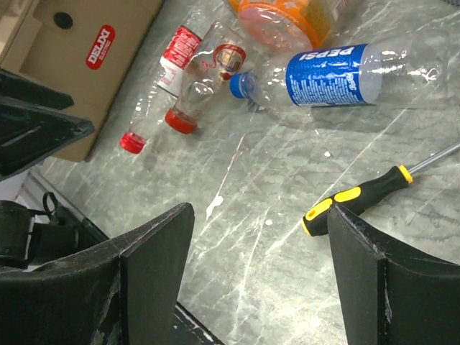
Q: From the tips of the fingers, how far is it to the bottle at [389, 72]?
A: ~170 millimeters.
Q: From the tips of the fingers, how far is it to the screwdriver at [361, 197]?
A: ~143 millimeters.
